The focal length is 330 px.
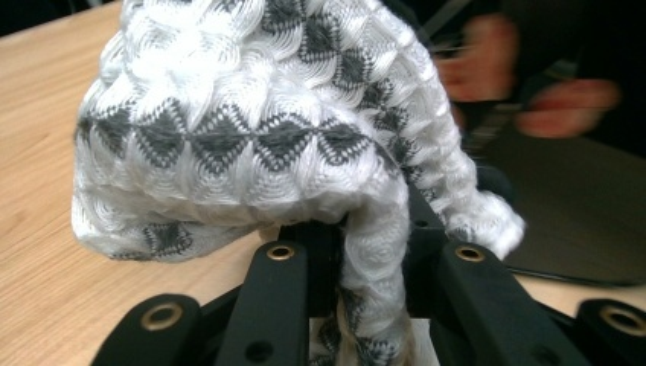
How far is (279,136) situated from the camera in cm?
5.9

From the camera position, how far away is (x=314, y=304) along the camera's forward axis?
7.9 centimetres

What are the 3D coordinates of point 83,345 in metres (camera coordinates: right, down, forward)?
(-0.097, 0.065, 0.132)

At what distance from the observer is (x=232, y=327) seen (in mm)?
51

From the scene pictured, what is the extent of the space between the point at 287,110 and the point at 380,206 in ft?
0.084

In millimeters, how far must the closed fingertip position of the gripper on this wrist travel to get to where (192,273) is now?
84

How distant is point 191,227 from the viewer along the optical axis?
7.3 centimetres

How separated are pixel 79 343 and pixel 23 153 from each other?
14.1cm

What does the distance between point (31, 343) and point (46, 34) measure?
293 mm

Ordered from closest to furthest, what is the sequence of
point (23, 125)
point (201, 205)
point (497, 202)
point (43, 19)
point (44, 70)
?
point (201, 205), point (497, 202), point (23, 125), point (44, 70), point (43, 19)

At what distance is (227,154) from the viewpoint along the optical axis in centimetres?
5.8

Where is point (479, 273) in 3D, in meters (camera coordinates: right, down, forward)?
(0.030, 0.017, 0.064)

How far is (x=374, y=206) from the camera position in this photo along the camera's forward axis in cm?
6.5

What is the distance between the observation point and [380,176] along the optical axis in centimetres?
6.3

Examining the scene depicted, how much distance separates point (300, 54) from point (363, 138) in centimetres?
2.3

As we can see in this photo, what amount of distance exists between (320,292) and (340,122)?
4.0cm

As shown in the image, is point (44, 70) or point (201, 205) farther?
point (44, 70)

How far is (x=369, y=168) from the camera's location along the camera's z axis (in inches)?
2.43

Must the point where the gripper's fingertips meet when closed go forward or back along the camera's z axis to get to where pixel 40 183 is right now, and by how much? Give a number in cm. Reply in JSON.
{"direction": "forward", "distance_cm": 7.4}

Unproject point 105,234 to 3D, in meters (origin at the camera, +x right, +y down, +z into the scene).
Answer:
(-0.046, 0.011, 0.069)

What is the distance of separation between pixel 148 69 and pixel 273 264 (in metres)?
0.044

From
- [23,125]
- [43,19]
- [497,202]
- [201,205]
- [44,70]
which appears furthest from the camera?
[43,19]

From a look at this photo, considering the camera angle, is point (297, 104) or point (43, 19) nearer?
point (297, 104)

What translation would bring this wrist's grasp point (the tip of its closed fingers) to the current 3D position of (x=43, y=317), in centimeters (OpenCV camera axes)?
(-12.9, 5.0, 2.7)

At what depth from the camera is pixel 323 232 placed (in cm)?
7.7

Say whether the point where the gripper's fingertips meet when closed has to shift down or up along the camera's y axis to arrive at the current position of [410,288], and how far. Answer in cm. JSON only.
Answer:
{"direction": "down", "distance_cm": 1.8}

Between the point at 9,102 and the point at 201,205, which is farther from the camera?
the point at 9,102
